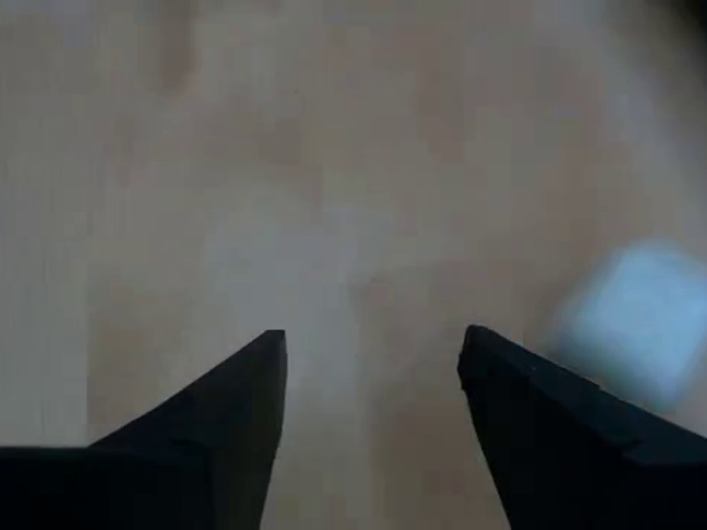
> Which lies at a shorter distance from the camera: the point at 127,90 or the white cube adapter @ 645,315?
It's the white cube adapter @ 645,315.
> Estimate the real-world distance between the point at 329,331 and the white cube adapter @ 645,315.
About 3.5 inches, straight-line.
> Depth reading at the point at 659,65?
Approximately 7.9 inches.
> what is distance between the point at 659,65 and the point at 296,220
Straight line: 6.4 inches.
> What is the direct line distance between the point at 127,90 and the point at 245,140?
Close to 2.2 inches.
